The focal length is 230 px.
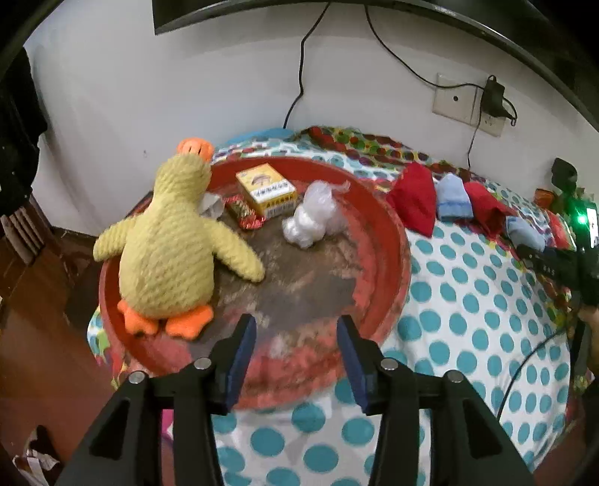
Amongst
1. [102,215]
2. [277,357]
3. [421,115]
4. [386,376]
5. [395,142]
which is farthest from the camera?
[102,215]

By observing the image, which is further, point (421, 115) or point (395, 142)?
point (395, 142)

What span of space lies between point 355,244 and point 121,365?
0.902 ft

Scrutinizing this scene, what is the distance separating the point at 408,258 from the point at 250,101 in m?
0.429

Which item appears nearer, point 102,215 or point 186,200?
point 186,200

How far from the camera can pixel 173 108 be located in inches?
16.42

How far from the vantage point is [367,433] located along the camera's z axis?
0.125 m

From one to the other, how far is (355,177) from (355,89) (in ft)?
0.721

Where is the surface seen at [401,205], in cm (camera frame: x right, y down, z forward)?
(13.3, -6.6, 26.1)

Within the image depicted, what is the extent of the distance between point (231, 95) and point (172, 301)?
1.447 feet

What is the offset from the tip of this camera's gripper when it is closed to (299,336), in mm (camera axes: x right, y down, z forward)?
(4, 30, 51)

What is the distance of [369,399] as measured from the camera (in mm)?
64

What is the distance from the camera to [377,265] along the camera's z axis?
0.737ft

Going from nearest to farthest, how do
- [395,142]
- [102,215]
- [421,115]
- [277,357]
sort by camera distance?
[277,357]
[421,115]
[395,142]
[102,215]

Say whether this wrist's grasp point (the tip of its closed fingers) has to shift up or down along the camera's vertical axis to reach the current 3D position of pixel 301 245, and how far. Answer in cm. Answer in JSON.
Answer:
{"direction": "up", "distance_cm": 4.7}

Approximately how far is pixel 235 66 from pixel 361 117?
0.905 ft

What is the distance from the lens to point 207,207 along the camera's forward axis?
0.808ft

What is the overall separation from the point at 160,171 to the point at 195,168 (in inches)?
1.45

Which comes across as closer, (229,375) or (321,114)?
(229,375)

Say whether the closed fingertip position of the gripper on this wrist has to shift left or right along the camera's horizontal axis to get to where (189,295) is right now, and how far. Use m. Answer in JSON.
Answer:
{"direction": "left", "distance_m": 0.083}

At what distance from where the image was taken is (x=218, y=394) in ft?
0.213

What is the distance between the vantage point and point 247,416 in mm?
137

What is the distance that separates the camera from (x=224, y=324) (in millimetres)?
188

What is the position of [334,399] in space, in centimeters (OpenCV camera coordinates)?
(2.9, 10.5, 14.6)

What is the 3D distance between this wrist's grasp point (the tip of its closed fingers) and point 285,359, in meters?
0.059

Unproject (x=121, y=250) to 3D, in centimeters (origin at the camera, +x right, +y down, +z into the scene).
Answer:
(-18.3, -0.8, 19.1)

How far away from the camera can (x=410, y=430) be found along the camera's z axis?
44 mm
